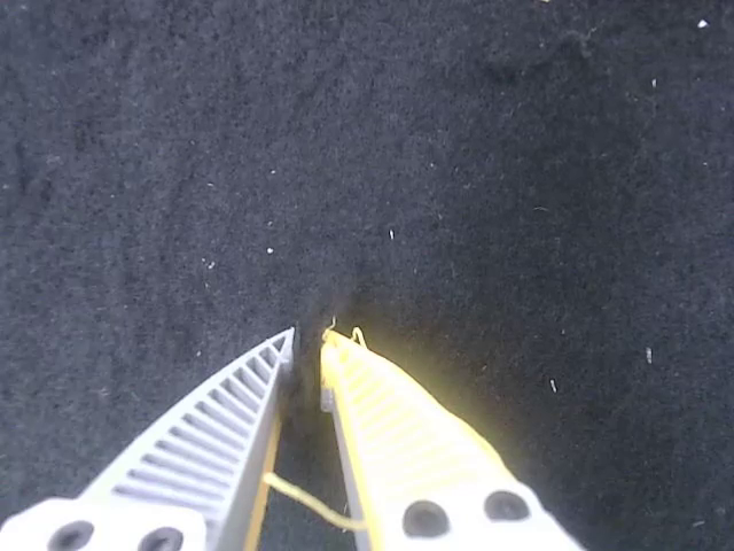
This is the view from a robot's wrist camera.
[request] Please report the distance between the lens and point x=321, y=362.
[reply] It's roughly 0.124 m from the lens.
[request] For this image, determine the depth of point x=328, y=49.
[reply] About 0.142 m.
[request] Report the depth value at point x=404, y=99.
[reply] Roughly 0.142 m from the viewpoint.
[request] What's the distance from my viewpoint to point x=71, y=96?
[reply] Close to 0.137 m.
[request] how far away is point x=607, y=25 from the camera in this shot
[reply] That's 0.148 m.
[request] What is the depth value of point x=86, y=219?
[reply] Depth: 0.135 m.
